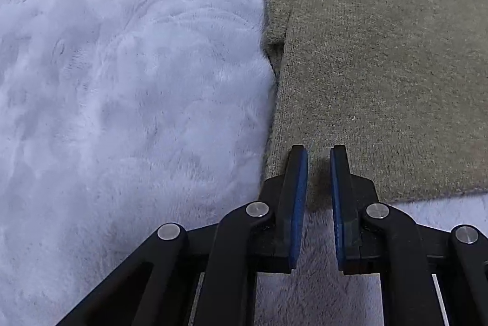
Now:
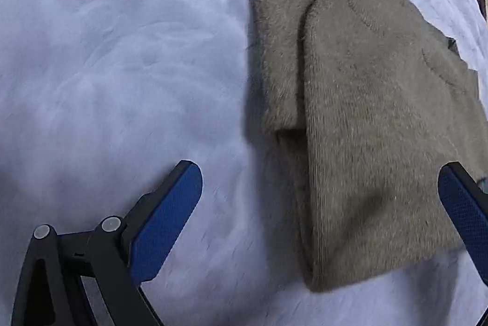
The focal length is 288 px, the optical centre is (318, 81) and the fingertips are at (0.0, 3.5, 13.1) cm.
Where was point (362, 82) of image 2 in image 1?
out of view
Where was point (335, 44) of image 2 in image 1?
out of view
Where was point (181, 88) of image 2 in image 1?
[203, 25]
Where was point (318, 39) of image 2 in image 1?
out of view
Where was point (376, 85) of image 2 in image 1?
[407, 1]
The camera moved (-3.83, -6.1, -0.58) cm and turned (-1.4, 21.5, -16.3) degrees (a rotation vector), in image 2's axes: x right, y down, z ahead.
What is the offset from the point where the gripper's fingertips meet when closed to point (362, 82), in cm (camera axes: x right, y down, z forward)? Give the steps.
Match in image 1: out of view, so can't triangulate
Depth by eye ≈ 18.6 cm
Right of the camera = (x − centre x) × depth / focal length = (362 − 318) × 18.6 / 288 = 2.8 cm
Down from the camera = (y − centre y) × depth / focal length = (82 − 81) × 18.6 / 288 = 0.1 cm
From the fingertips = (right, down, depth) − fingertips = (2.8, 0.1, 18.6) − (0.0, 3.5, 13.1) = (2.8, -3.4, 5.5) cm
Between the fingers? no
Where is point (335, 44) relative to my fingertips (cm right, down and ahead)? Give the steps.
Match in image 1: out of view, so can't triangulate
Depth by eye ≈ 19.0 cm
Right of the camera = (x − centre x) × depth / focal length = (335 − 318) × 19.0 / 288 = 1.1 cm
Down from the camera = (y − centre y) × depth / focal length = (44 − 81) × 19.0 / 288 = -2.4 cm
From the fingertips = (right, down, depth) − fingertips = (1.1, -2.4, 19.0) − (0.0, 3.5, 13.1) = (1.1, -5.9, 5.9) cm
Between the fingers? no
